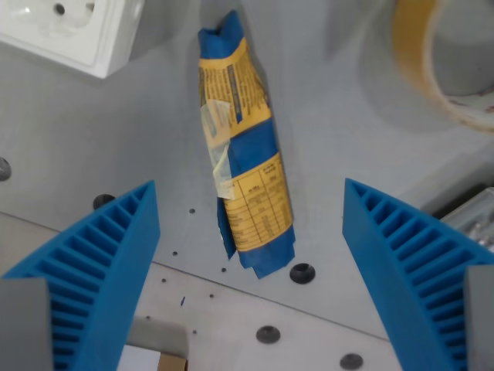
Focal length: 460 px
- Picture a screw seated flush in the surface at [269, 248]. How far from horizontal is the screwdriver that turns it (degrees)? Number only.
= 68
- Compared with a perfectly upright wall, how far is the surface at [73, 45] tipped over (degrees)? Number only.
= 76
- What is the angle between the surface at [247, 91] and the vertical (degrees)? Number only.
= 52
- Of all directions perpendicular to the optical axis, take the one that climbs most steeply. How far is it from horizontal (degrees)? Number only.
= 25
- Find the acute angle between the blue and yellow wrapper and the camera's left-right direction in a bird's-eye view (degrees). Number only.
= 78
